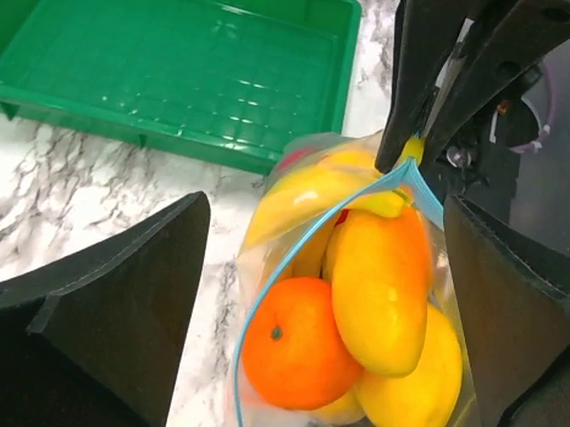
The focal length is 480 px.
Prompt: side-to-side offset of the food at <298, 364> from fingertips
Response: Just about 0.8 in to the left.

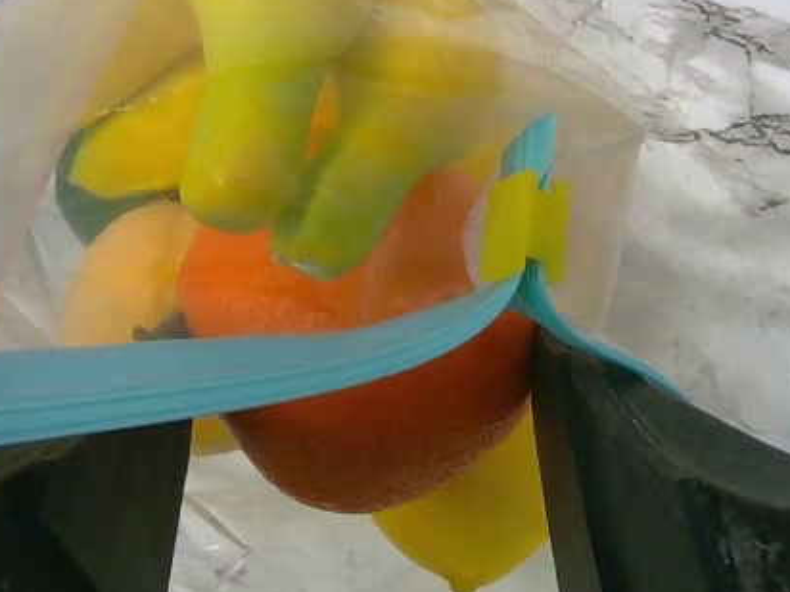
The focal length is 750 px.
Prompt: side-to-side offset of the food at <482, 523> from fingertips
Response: Just about 0.9 in to the right.

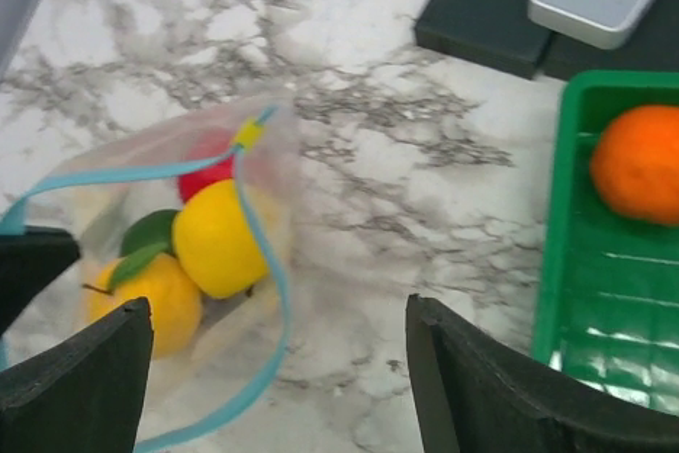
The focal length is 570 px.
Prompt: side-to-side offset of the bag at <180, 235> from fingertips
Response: Just about 2.8 in to the left.

